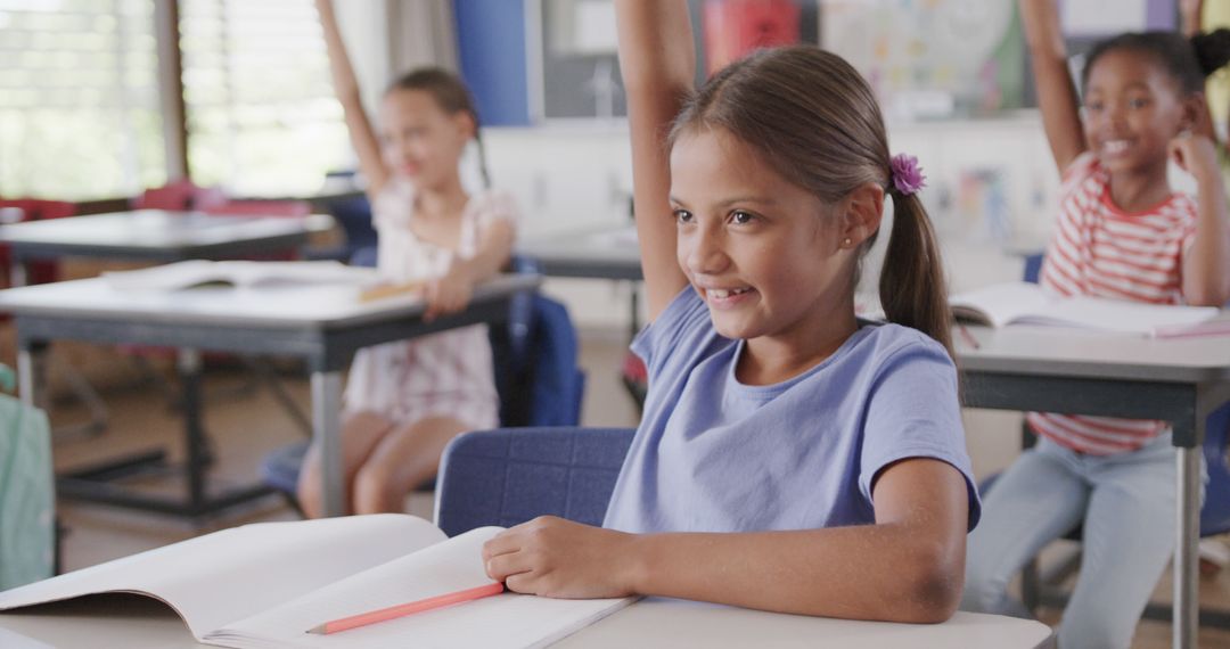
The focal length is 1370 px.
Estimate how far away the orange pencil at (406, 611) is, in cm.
91.3
